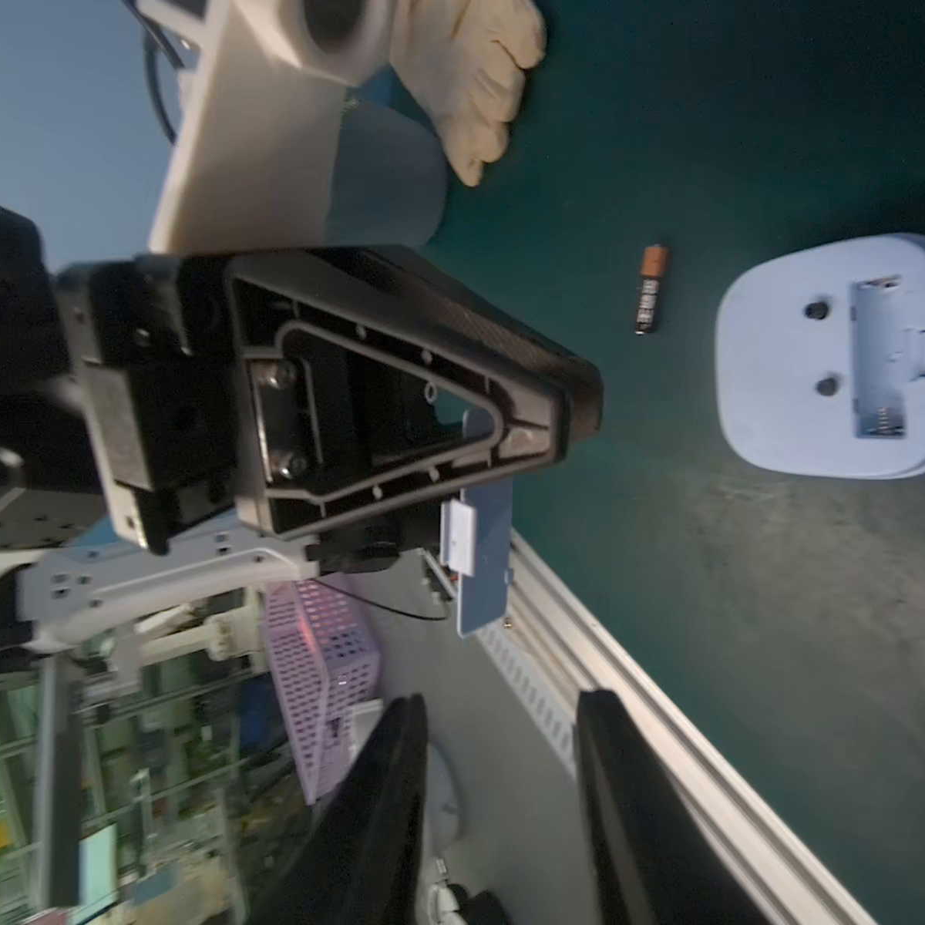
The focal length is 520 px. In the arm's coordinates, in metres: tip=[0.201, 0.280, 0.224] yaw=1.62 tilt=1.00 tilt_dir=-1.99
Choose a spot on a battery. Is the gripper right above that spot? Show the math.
Battery: pixel (654, 258)
Spot straight below the gripper: (921, 542)
Error right in the image ≈ -0.137 m
Error up in the image ≈ 0.136 m
Image right, in the arm's axes = (cos(yaw), sin(yaw)) = (cos(1.62), sin(1.62)) = (-0.049, 0.999)
Image up, in the arm's axes = (-sin(yaw), cos(yaw)) = (-0.999, -0.049)
Move = error right · image right + error up · image up = -0.137 · (-0.049, 0.999) + 0.136 · (-0.999, -0.049) = (-0.129, -0.144) m
Target = tip + move = (0.201, 0.280) + (-0.129, -0.144) = (0.072, 0.136) m
Distance to move = √((-0.129)² + (-0.144)²) = 0.193 m
Lined up (within 0.02 m)? 0.193 ≥ 0.02, so no
